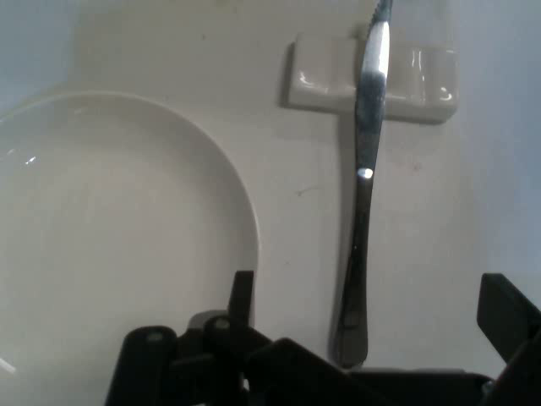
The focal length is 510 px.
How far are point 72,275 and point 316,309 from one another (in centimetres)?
14.1

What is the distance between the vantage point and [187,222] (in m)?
0.299

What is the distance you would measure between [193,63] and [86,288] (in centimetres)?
15.2

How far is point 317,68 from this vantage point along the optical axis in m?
0.316

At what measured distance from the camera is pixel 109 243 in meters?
0.295

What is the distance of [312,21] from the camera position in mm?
339

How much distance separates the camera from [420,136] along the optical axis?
0.329 metres

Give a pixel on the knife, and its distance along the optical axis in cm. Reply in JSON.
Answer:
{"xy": [363, 194], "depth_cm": 31.1}

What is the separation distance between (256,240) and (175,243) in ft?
0.165

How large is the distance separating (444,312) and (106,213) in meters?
0.208

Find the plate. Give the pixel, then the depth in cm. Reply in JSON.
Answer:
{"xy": [119, 244], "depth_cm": 29.5}

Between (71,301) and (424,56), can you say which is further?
(424,56)

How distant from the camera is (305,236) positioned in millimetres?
311

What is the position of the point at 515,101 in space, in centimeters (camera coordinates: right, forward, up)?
(16.0, 33.8, 6.6)

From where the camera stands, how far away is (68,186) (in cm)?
30.0

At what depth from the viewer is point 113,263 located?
293mm

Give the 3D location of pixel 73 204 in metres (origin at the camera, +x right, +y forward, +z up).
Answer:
(-0.114, 0.299, -0.001)
